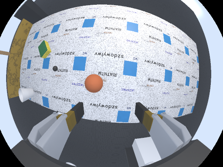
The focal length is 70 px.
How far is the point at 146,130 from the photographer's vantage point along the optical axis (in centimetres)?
103.6

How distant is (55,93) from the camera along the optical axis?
0.296 metres

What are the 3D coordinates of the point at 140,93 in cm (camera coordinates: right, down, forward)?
(12.7, 4.4, 30.6)

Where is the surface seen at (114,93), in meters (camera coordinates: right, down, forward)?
(0.013, 0.042, 0.303)

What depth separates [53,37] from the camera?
0.269m

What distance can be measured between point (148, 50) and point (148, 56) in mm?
32

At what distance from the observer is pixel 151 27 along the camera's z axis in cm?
27.9

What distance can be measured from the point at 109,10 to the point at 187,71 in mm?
596

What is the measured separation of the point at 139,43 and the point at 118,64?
14.1cm

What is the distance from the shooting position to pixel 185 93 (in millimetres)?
318

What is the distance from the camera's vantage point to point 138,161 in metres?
0.640

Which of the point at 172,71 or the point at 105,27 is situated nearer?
the point at 105,27

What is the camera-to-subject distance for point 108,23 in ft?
0.899

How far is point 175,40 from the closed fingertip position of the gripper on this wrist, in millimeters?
528

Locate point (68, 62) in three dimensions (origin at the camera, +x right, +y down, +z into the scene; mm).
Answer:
(-190, -93, 286)

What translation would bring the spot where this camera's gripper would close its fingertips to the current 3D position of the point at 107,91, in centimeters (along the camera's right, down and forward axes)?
(-1.1, -1.2, 17.6)

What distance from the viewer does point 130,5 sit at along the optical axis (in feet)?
2.727

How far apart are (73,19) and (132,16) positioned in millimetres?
316

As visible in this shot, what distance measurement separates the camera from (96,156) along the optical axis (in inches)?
42.51

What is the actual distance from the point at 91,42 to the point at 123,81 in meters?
0.214

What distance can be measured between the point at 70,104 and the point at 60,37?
0.345 meters

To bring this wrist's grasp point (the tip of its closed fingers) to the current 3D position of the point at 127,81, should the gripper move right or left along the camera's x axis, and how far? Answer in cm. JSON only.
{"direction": "right", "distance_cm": 7.0}
